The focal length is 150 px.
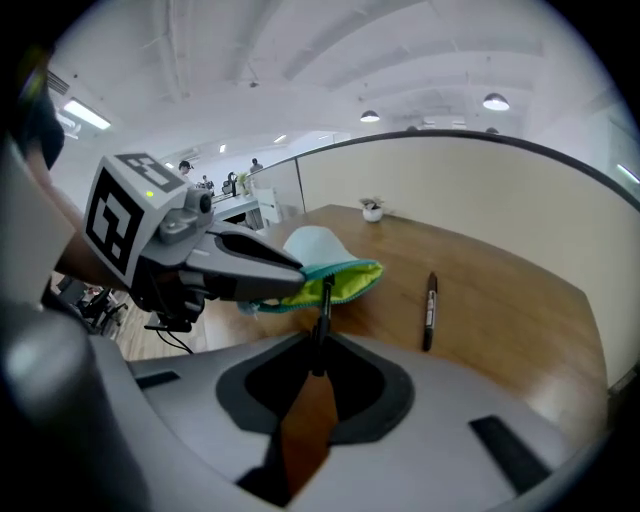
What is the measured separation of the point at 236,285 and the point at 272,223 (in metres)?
1.030

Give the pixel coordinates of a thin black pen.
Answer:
(322, 311)

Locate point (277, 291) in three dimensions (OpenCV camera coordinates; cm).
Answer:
(-3.9, 3.1, 12.7)

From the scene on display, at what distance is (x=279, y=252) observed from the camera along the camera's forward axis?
0.156 metres

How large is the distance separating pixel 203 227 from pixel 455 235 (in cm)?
52.1

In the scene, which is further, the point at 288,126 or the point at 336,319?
the point at 288,126

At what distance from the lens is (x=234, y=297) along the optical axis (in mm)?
109

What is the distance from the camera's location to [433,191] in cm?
35.4

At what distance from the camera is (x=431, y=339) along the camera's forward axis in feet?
0.476

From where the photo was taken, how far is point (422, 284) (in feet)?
0.738

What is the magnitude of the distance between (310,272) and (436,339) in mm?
176

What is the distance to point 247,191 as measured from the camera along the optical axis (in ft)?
5.770

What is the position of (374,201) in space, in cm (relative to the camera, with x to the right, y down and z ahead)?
(15.7, -16.6, 42.9)

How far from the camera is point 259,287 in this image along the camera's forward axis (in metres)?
0.115

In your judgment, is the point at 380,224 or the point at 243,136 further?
the point at 243,136

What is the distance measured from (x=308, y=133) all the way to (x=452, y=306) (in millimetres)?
5968

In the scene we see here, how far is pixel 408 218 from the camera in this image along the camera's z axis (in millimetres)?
453

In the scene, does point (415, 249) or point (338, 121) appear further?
point (338, 121)
